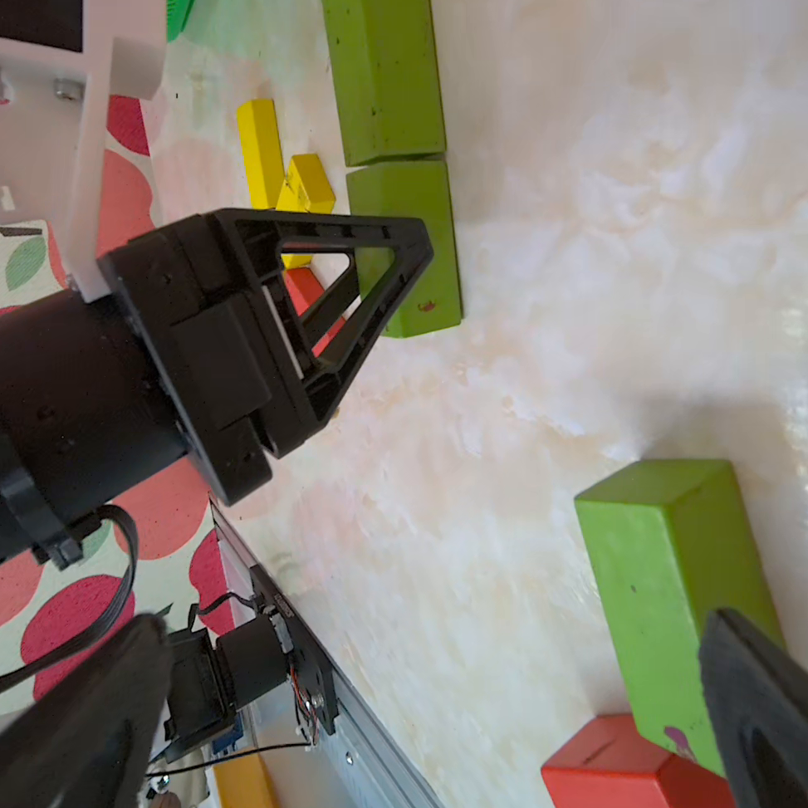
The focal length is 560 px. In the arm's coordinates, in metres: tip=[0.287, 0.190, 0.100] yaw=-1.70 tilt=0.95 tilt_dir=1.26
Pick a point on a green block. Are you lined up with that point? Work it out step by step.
Green block: at (664, 523)
Spot straight below the gripper: (663, 502)
Error right in the image ≈ 0.003 m
Error up in the image ≈ -0.003 m
Image right, in the arm's axes = (cos(yaw), sin(yaw)) = (cos(-1.70), sin(-1.70)) = (-0.129, -0.992)
Image up, in the arm's axes = (-sin(yaw), cos(yaw)) = (0.992, -0.129)
Move = error right · image right + error up · image up = 0.003 · (-0.129, -0.992) + (-0.003) · (0.992, -0.129) = (-0.003, -0.003) m
Goal = tip + move = (0.287, 0.190) + (-0.003, -0.003) = (0.284, 0.187) m
Distance to move = √((-0.003)² + (-0.003)²) = 0.004 m
Lined up (within 0.02 m)? 0.004 < 0.02, so yes
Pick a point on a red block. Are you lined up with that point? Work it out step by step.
Red block: at (625, 790)
Spot straight below the gripper: (663, 502)
Error right in the image ≈ 0.002 m
Error up in the image ≈ -0.087 m
Image right, in the arm's axes = (cos(yaw), sin(yaw)) = (cos(-1.70), sin(-1.70)) = (-0.129, -0.992)
Image up, in the arm's axes = (-sin(yaw), cos(yaw)) = (0.992, -0.129)
Move = error right · image right + error up · image up = 0.002 · (-0.129, -0.992) + (-0.087) · (0.992, -0.129) = (-0.087, 0.009) m
Goal = tip + move = (0.287, 0.190) + (-0.087, 0.009) = (0.200, 0.199) m
Distance to move = √((-0.087)² + 0.009²) = 0.087 m
Lined up (within 0.02 m)? 0.087 ≥ 0.02, so no
